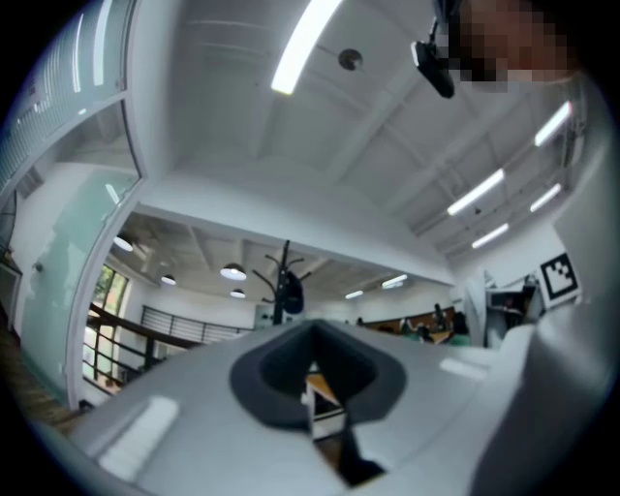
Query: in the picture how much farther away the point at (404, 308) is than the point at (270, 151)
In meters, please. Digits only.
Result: 2.69
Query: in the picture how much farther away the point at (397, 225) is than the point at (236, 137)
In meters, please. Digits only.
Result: 1.39
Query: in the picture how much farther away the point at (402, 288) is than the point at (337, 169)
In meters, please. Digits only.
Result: 2.94
